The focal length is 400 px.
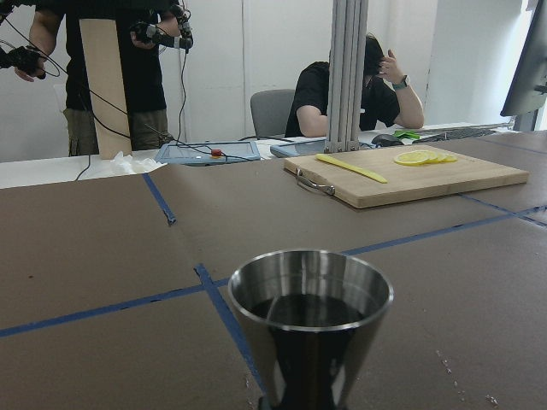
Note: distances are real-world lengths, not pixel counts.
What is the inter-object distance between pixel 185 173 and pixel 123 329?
41.7cm

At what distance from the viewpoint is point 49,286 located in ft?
1.144

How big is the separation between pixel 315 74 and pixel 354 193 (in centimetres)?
123.1

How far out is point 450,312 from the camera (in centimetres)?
31.3

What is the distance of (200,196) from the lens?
0.576m

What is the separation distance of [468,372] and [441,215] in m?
0.286

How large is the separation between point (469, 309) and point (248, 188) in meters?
0.374

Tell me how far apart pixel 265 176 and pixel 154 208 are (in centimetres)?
21.2

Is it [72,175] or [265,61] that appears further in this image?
[265,61]

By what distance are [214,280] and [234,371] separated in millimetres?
117

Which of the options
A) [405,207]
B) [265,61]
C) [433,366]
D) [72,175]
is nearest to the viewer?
[433,366]

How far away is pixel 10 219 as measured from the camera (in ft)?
1.627

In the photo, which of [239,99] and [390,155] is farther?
[239,99]

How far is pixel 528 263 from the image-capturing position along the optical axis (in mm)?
388

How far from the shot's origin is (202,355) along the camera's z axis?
10.54 inches

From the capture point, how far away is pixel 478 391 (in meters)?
0.237

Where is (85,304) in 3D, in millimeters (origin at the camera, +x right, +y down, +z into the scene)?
(-154, 79, 324)

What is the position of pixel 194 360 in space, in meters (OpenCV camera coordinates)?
(-0.053, 0.102, 0.263)

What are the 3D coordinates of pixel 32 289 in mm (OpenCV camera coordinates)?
(-210, 71, 346)

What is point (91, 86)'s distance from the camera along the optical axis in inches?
45.17

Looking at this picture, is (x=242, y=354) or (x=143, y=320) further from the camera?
(x=143, y=320)

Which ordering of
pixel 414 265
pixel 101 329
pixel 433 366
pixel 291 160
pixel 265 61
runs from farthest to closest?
pixel 265 61 → pixel 291 160 → pixel 414 265 → pixel 101 329 → pixel 433 366

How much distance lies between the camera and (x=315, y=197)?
0.571m
